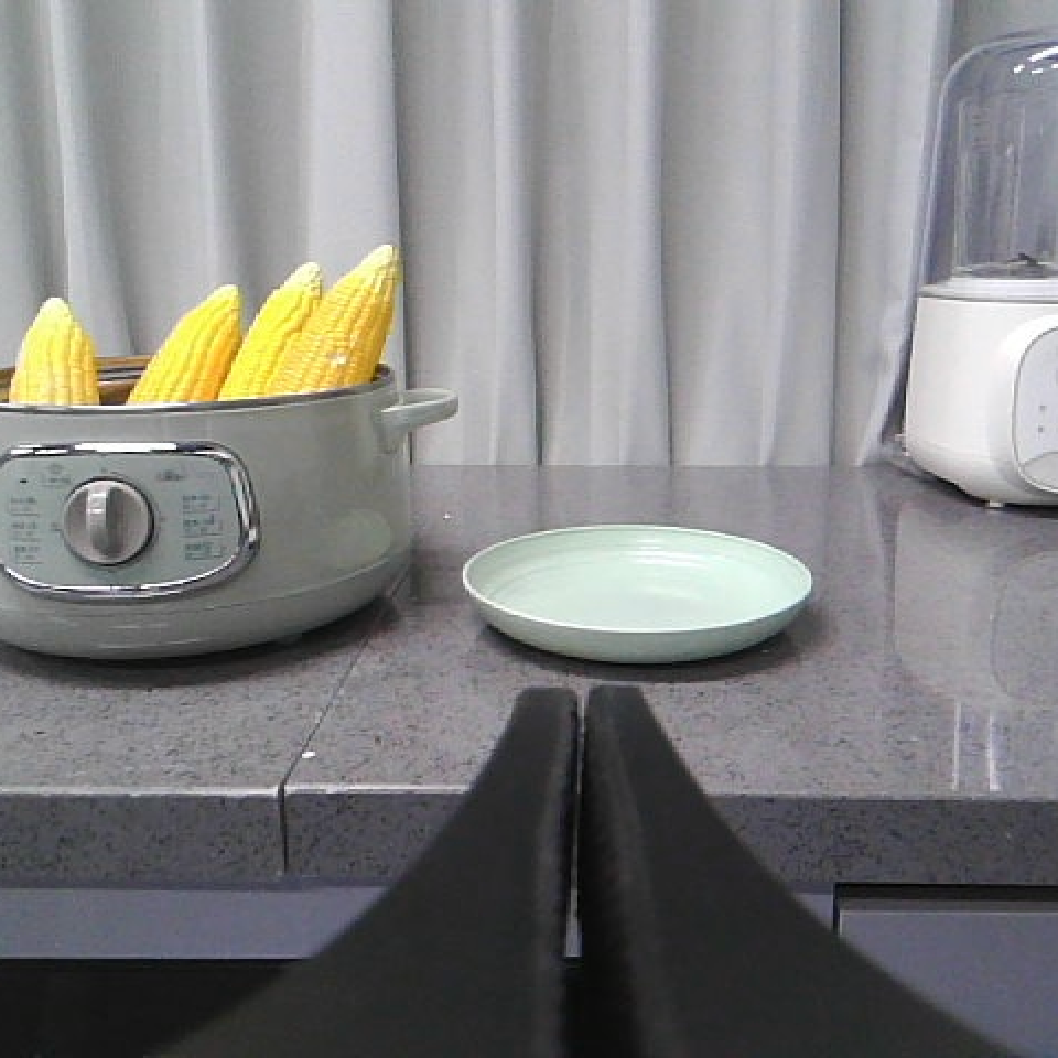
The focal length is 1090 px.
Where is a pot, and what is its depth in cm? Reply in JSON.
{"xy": [111, 530], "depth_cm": 50.4}
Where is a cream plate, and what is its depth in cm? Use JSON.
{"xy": [600, 594], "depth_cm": 65.8}
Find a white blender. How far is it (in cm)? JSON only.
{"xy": [1056, 373], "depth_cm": 83.4}
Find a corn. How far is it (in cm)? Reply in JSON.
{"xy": [58, 373], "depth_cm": 62.5}
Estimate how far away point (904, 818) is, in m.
0.445
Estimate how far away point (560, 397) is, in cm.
107.2
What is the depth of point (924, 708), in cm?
52.2
